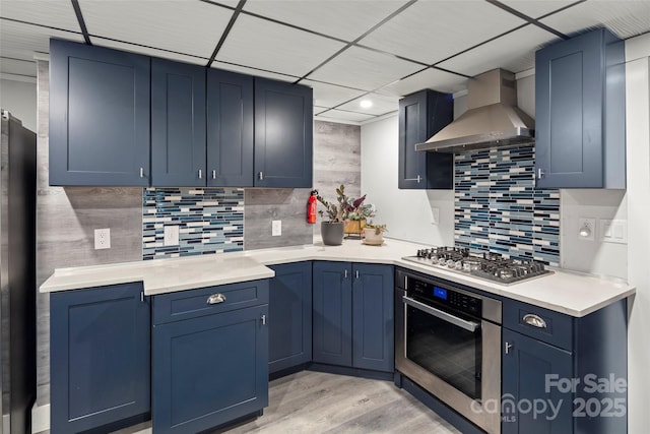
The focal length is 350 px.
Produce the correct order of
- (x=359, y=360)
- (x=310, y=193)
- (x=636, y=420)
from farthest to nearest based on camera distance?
(x=310, y=193) → (x=359, y=360) → (x=636, y=420)

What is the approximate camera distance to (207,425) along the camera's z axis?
6.53ft

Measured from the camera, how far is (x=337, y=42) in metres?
1.97

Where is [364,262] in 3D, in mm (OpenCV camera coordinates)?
(288, 337, 2588)

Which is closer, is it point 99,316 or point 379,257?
point 99,316

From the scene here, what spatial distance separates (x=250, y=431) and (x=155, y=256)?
52.0 inches

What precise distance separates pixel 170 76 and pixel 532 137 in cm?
230

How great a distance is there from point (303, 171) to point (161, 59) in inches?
48.6

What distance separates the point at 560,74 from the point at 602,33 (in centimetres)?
24

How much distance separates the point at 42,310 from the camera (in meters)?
2.15

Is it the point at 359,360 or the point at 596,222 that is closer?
the point at 596,222

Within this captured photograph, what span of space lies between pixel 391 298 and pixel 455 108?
5.38 feet

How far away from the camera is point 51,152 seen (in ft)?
6.49

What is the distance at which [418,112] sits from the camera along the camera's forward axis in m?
2.85

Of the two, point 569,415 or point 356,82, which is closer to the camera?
point 569,415

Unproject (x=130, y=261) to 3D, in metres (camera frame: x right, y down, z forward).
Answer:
(-1.34, 0.31, 2.41)

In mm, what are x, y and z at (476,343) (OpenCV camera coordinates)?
(845, 701, 1953)

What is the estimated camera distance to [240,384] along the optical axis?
208 cm

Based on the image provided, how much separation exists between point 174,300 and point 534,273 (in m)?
2.05

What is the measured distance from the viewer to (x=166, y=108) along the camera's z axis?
7.47 feet

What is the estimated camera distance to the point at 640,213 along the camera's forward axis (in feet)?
6.07

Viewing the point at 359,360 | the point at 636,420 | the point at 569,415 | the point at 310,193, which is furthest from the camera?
the point at 310,193

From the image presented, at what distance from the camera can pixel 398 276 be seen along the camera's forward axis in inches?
98.1
